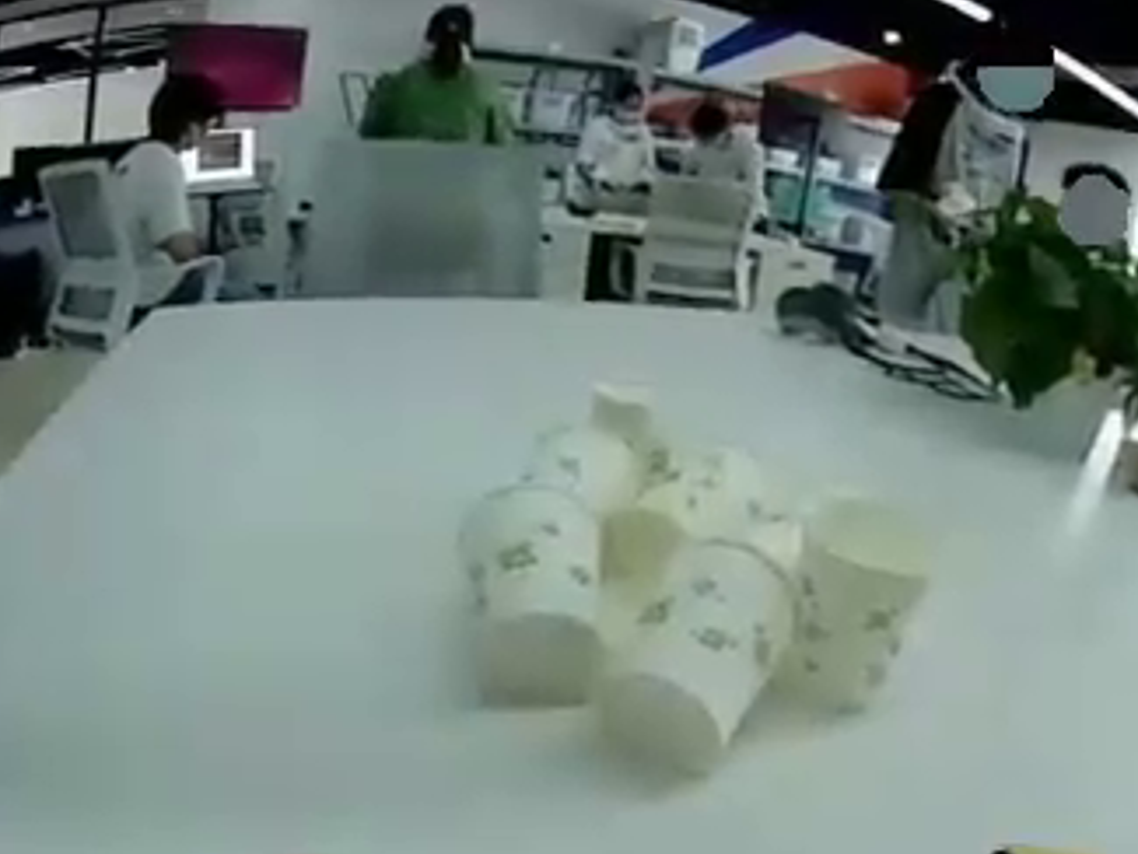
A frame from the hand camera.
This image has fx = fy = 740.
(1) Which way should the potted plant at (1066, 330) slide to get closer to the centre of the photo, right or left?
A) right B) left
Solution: B)
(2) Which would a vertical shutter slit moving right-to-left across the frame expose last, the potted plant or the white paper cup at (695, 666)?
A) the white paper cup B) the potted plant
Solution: A)
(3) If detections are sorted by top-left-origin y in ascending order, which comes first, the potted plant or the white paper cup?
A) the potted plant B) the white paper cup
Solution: A)
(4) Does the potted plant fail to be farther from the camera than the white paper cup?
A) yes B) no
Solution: B)
